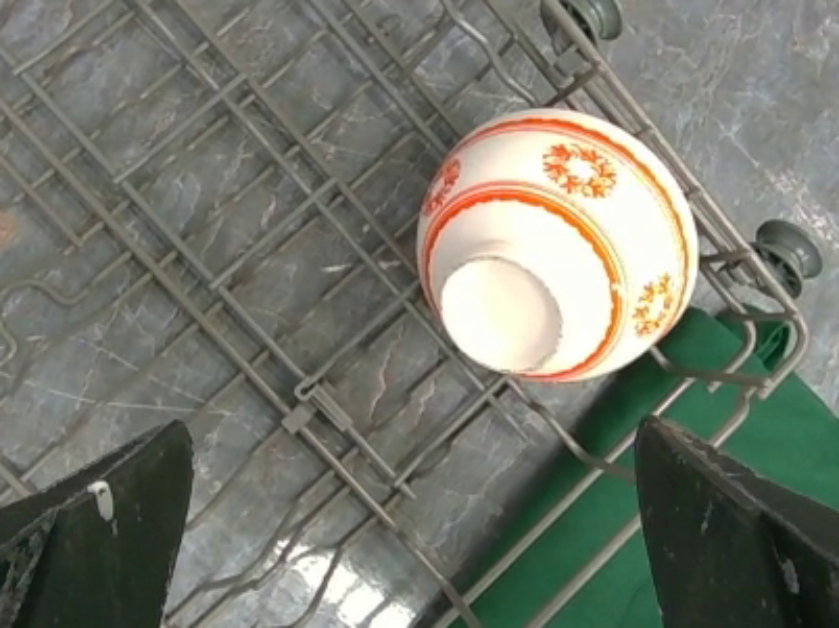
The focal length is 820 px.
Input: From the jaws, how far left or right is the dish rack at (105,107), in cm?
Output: left 13.2
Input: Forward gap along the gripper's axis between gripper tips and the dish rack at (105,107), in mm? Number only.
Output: 216
